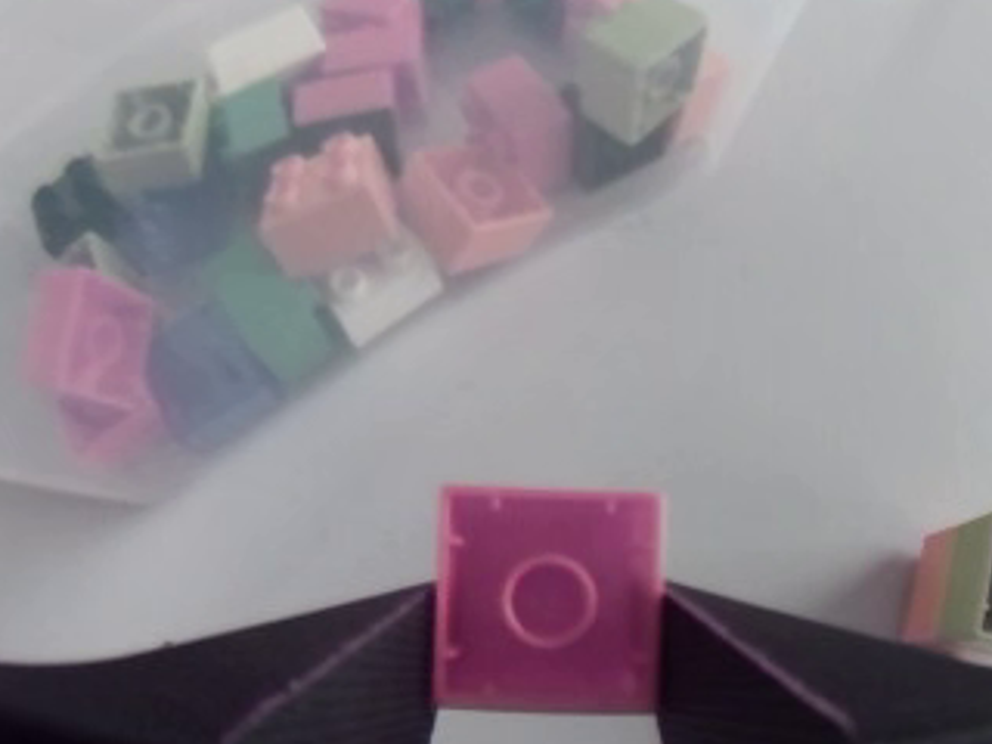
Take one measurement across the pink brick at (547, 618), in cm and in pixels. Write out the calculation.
Actual size ≈ 3.1 cm
Edge pixels: (545, 711), (551, 491)
Apparent size = √((551 − 545)² + (711 − 491)²) = 220 px
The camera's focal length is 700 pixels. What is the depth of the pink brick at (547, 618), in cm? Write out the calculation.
Distance = focal length × actual size / apparent size = 700 × 3.1 / 220 = 9.9 cm
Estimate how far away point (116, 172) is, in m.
0.08
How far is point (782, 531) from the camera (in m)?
0.19
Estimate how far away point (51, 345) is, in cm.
10.4
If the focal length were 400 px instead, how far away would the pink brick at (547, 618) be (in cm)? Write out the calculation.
Distance = focal length × actual size / apparent size = 400 × 3.1 / 220 = 5.6 cm
